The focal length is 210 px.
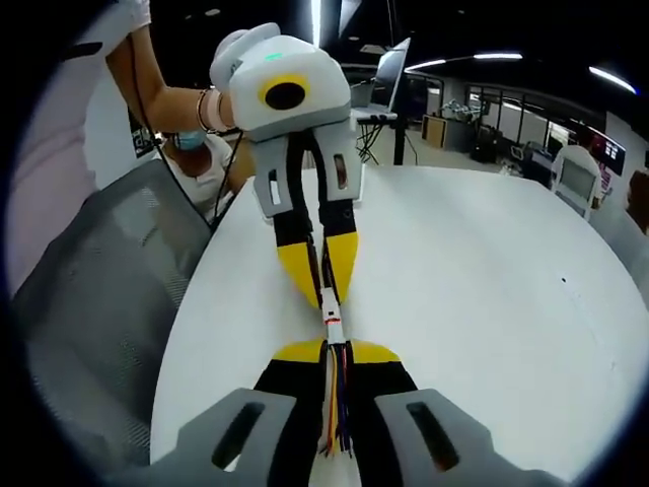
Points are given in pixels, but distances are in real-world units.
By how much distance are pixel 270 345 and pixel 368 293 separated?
0.118 metres

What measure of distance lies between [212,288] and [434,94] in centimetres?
638.8

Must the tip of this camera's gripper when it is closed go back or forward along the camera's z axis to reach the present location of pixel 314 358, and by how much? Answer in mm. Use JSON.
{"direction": "back", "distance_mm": 36}

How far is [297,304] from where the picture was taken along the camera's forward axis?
0.729ft

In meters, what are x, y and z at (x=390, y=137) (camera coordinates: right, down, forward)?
(1.175, -2.174, 3.781)

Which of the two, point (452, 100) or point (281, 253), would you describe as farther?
point (452, 100)

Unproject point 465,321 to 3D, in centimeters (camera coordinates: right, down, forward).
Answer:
(14.5, 8.1, 18.9)

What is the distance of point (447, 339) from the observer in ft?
0.578

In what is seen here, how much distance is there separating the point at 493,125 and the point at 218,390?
5962mm

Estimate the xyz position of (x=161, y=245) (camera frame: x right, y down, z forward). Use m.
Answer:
(-0.247, -0.002, 0.239)

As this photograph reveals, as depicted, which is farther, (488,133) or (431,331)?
(488,133)

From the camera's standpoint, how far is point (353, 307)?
0.713ft

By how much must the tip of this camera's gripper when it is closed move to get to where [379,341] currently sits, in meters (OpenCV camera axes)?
(0.033, 0.034, 0.056)

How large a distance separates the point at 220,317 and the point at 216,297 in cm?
3.1

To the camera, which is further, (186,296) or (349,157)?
(186,296)

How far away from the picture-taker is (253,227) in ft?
1.133

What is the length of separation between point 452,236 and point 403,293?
154mm

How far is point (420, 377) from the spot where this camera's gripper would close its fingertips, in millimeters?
92

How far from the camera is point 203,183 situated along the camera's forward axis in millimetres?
618

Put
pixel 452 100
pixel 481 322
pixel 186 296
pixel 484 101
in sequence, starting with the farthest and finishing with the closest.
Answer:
pixel 452 100
pixel 484 101
pixel 186 296
pixel 481 322

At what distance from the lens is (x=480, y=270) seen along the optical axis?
24.4 centimetres

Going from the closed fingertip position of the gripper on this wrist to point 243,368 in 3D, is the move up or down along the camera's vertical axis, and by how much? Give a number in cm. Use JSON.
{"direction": "down", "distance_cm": 5.8}

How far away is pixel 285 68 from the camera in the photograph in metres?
0.082

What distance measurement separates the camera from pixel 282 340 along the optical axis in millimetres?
188

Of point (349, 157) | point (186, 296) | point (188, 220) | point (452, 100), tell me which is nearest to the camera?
point (349, 157)

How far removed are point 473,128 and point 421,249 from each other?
533.0 centimetres

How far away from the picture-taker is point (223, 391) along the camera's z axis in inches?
5.59
